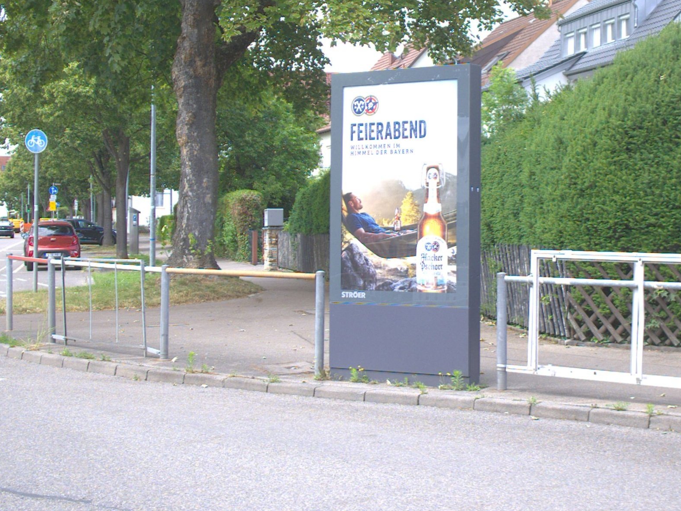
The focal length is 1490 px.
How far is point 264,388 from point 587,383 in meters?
2.70

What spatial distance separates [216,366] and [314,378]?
104 cm

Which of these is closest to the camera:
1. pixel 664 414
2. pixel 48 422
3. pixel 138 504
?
pixel 138 504

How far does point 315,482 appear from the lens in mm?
8530

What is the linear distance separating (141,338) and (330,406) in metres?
5.40

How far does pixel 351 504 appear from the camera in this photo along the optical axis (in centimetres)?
792

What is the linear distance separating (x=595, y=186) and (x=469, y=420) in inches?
166

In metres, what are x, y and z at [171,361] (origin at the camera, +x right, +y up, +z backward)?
(-1.60, -1.00, -14.09)

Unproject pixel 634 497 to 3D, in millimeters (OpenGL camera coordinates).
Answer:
(1588, -1293, -8000)

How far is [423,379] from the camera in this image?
12175mm

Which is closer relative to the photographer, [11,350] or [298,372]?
[298,372]

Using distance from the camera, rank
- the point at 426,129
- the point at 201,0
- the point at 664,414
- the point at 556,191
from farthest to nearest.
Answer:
1. the point at 201,0
2. the point at 556,191
3. the point at 426,129
4. the point at 664,414

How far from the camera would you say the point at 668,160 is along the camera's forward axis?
14.0 m

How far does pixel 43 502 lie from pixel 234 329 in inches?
371

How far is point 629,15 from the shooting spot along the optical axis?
174 feet

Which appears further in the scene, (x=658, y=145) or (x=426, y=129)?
(x=658, y=145)

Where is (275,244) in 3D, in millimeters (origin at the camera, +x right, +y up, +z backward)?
(-1844, 312, -42561)

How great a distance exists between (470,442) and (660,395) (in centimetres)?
228

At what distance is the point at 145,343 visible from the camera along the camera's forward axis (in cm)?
1581

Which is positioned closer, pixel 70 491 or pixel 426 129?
pixel 70 491

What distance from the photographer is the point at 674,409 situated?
1064 cm

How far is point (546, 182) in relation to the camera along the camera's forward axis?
50.9 ft

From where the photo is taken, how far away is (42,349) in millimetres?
15522
